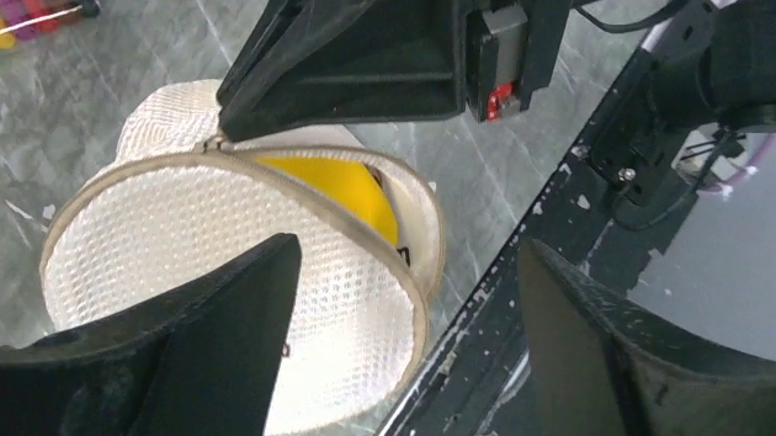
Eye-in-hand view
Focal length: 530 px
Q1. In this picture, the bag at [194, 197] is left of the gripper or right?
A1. left

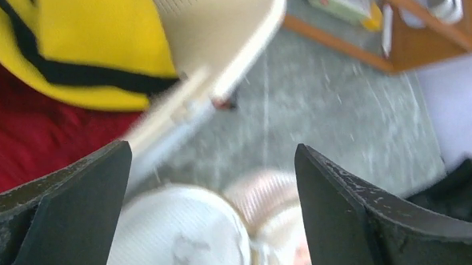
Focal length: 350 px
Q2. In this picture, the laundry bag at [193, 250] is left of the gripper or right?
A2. left

